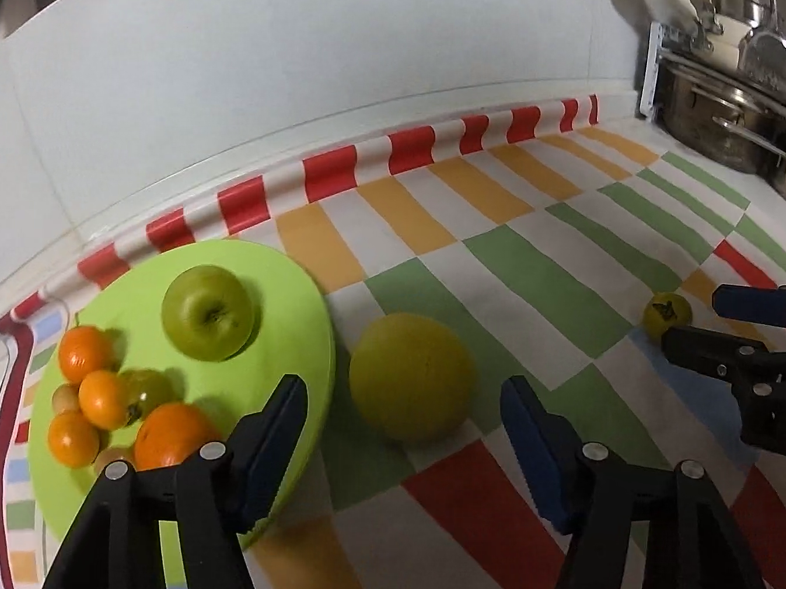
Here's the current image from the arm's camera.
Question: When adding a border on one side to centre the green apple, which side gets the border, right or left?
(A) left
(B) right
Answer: A

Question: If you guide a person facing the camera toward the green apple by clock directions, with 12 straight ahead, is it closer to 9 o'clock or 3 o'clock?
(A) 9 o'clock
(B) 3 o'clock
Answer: B

